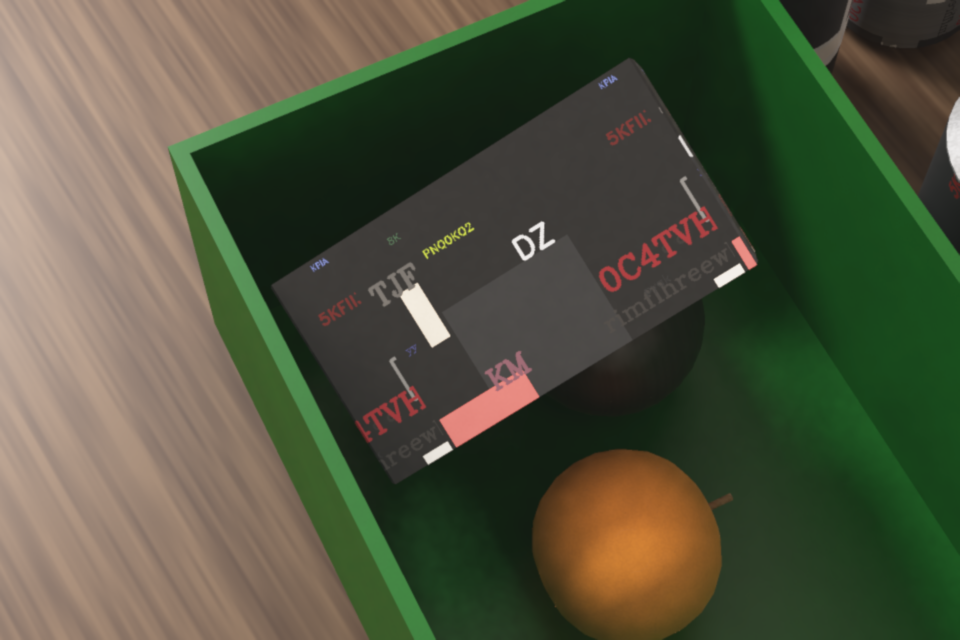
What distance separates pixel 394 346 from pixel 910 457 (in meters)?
0.201

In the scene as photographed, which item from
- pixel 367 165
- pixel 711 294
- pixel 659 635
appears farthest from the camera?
pixel 711 294

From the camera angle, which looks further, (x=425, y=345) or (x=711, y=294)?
(x=711, y=294)

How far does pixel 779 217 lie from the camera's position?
67.5 centimetres

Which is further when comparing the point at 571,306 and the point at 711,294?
the point at 711,294

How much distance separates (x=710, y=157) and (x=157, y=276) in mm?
213

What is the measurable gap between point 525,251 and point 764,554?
0.161 metres

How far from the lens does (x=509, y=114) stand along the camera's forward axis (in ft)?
2.157

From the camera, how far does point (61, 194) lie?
72.0 centimetres

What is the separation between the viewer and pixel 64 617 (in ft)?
2.105

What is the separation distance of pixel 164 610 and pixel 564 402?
15.4 centimetres

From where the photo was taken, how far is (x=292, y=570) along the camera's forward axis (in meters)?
0.650

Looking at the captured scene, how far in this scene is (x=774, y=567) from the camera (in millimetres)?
647

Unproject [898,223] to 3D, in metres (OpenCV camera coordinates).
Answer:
(0.131, -0.030, 0.588)

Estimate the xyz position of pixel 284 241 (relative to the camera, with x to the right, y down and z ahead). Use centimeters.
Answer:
(-6.8, -2.7, 65.8)

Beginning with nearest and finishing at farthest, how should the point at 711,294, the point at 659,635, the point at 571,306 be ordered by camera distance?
the point at 571,306 → the point at 659,635 → the point at 711,294

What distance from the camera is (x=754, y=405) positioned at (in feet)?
2.217

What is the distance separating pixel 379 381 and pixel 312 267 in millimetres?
40

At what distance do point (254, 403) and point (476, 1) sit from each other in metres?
0.198

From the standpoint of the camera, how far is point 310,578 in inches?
25.52

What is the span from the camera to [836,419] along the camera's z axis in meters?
0.673

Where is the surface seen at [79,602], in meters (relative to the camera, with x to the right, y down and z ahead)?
(-0.137, 0.097, 0.644)
